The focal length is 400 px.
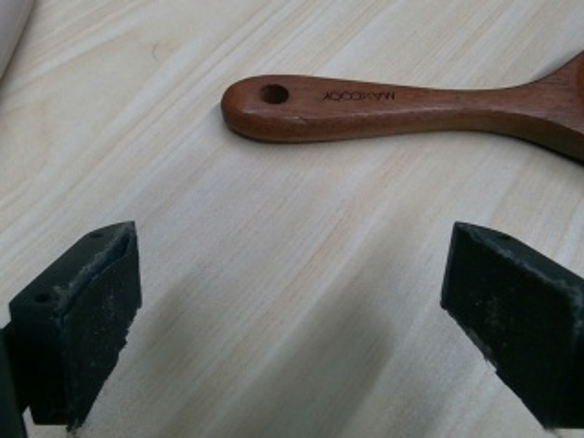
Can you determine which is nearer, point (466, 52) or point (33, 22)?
point (33, 22)

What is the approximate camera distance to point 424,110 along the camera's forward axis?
141 millimetres

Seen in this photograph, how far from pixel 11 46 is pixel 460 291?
0.544 ft

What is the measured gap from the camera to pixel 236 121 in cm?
13.4

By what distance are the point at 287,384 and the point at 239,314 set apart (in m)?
0.023

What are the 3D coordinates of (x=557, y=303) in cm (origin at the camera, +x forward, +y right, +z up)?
(6.8, 4.3, -1.4)

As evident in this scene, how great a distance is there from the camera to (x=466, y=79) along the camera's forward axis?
0.167m

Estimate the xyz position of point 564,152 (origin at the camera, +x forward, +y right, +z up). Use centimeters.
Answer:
(15.3, 9.9, 2.4)

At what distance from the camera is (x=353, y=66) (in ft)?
0.532

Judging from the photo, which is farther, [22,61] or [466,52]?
[466,52]

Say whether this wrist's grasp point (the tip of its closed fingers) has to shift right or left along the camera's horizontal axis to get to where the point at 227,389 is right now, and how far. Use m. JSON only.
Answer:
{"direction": "left", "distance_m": 0.018}

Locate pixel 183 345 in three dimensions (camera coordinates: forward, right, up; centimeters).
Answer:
(11.1, -3.1, -3.6)

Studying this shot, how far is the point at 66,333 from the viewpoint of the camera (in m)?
0.060

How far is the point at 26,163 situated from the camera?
0.126 metres

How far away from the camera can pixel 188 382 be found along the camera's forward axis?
107mm

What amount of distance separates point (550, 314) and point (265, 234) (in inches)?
3.11

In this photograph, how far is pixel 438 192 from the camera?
14.3cm

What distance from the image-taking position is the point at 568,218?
0.478 feet

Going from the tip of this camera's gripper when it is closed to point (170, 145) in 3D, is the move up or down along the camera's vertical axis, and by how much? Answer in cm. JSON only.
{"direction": "up", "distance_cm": 3.4}

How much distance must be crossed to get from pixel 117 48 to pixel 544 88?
0.161 m

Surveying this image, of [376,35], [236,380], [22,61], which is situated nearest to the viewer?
[236,380]

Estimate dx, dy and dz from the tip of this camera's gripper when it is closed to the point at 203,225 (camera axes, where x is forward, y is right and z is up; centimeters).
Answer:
(1.2, -2.8, 0.5)

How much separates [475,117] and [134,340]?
13.6cm

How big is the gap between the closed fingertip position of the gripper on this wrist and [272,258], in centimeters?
1.4

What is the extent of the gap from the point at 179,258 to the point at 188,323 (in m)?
0.020

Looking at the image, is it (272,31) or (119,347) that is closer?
(119,347)

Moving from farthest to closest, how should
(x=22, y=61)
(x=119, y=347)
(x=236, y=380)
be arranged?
1. (x=22, y=61)
2. (x=236, y=380)
3. (x=119, y=347)
